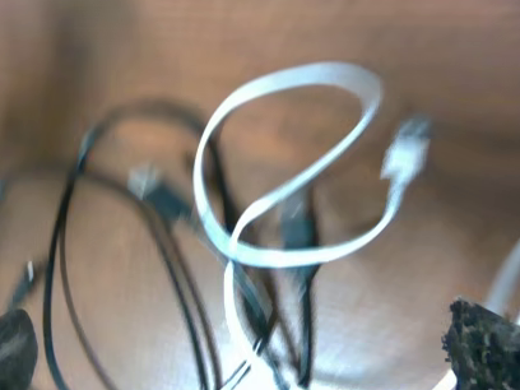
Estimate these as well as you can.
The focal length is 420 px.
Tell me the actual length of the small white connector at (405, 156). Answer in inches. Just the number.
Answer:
1.3
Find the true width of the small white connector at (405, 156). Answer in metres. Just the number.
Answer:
0.015
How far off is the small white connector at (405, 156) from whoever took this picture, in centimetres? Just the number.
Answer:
18.4
